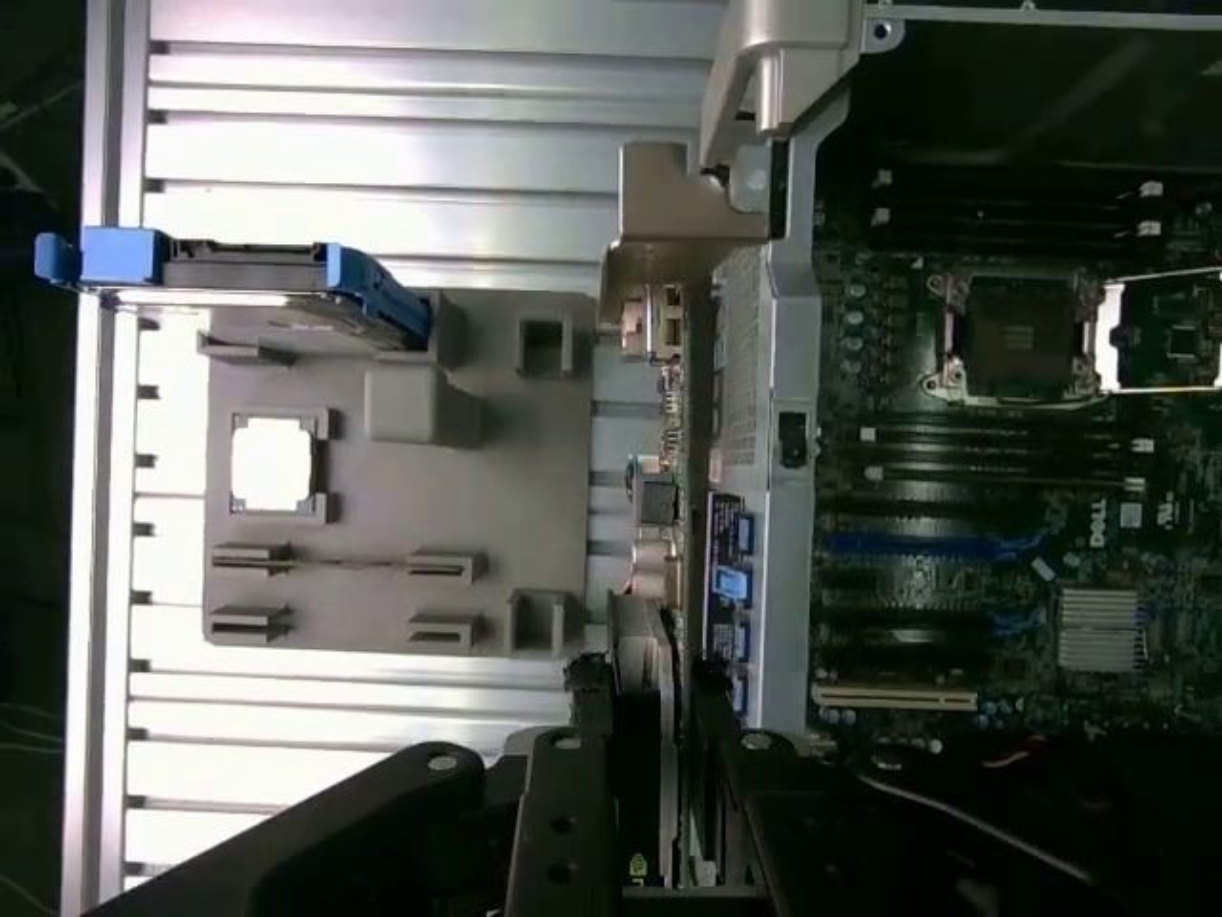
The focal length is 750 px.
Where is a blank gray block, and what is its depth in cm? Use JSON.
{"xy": [413, 405], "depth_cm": 28.5}
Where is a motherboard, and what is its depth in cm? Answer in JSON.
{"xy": [1016, 572], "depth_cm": 41.0}
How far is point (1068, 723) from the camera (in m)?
0.41
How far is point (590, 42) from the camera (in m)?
0.43
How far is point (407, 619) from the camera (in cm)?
42.6
